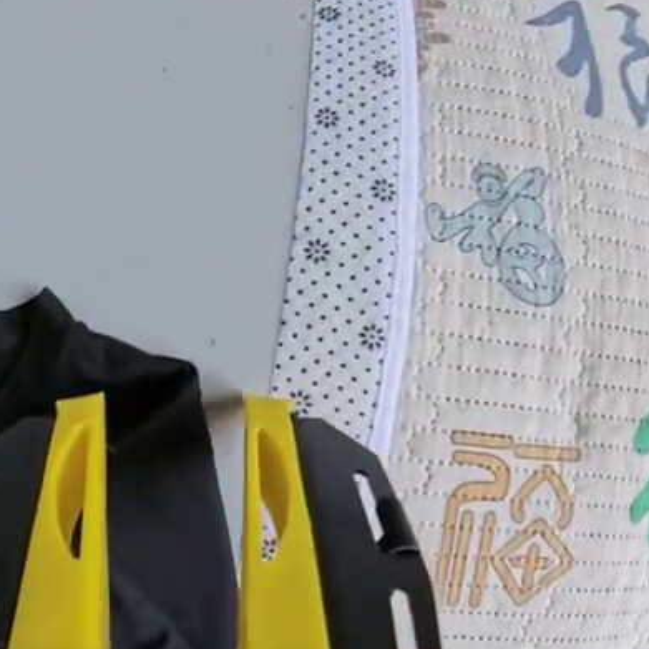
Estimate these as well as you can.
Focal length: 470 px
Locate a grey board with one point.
(77, 22)
